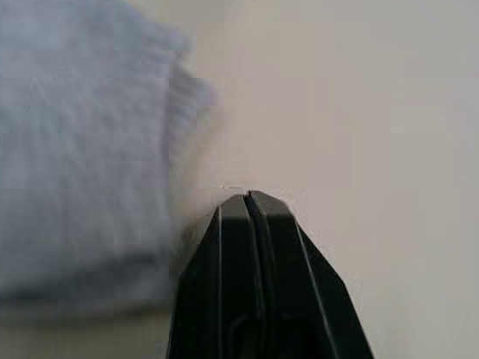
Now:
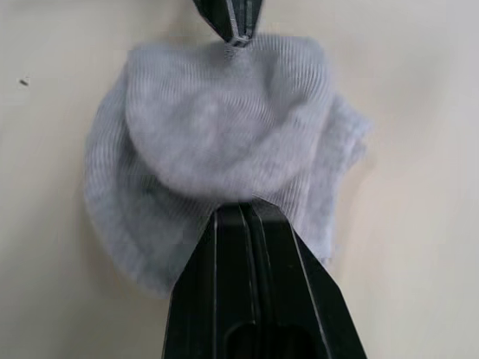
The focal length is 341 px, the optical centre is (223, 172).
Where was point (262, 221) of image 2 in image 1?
on the gripper
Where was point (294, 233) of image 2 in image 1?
on the gripper
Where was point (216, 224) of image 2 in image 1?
on the gripper
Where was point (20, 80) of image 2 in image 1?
out of view
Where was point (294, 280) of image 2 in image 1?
on the gripper
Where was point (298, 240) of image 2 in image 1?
on the gripper
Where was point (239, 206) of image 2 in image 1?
on the gripper
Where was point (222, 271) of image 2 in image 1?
on the gripper
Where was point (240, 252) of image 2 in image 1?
on the gripper
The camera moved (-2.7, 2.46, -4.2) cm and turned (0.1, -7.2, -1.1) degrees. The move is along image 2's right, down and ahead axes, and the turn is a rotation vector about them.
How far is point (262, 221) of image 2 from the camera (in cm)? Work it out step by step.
Same point in image 1: it moves with the camera, so can't triangulate
Depth ≈ 7.4 cm
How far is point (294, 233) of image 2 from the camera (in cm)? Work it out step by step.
Same point in image 1: it moves with the camera, so can't triangulate
Depth ≈ 7.2 cm
